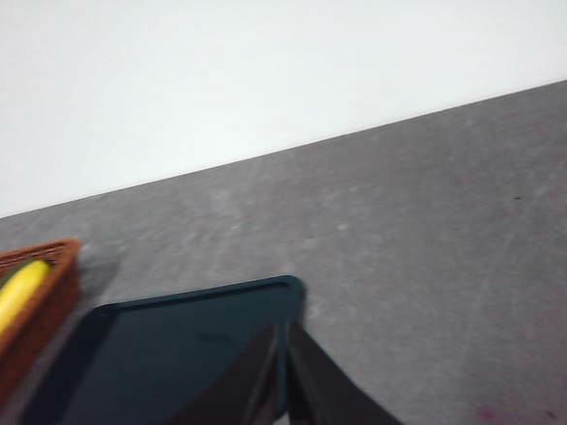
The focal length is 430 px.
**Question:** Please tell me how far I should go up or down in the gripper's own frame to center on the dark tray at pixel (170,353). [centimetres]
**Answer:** 19.1 cm down

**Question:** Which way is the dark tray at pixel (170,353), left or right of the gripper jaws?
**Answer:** left

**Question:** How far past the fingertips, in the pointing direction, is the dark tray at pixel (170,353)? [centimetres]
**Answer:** 24.6 cm

